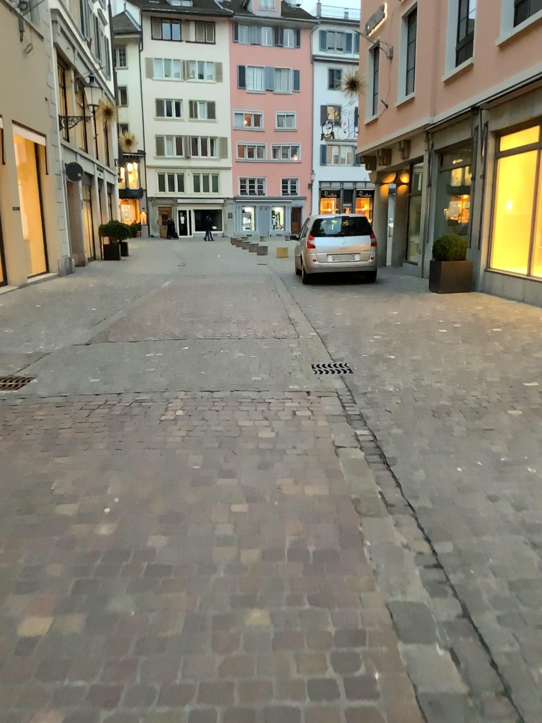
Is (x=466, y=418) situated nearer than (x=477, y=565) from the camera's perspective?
No

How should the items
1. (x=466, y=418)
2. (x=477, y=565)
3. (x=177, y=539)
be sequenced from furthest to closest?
1. (x=466, y=418)
2. (x=177, y=539)
3. (x=477, y=565)

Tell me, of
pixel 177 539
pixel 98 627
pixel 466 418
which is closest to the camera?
pixel 98 627

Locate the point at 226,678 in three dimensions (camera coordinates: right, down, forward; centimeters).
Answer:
(-13, 93, 172)

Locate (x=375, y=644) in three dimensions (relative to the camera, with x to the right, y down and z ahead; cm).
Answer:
(33, 90, 187)

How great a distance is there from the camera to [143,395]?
14.6 feet

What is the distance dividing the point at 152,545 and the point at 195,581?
0.32 m

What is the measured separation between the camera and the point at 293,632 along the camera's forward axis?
76.0 inches

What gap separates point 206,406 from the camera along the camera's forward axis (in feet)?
13.8

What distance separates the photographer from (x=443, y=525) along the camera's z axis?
8.57 feet

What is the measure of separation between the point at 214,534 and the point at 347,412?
1.72 m

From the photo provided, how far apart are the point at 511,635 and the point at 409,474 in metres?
1.25

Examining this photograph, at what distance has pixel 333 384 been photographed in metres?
4.63

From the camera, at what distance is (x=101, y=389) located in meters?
4.61

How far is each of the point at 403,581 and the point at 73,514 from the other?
4.84ft

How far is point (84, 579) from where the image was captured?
7.33ft

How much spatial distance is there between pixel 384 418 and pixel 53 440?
2082mm

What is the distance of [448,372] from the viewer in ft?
15.7

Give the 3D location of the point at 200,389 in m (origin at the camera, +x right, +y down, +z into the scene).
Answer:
(-0.52, 0.27, 4.54)

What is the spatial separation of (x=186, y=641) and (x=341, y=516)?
3.33 feet

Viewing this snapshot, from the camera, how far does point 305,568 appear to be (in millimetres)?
2305
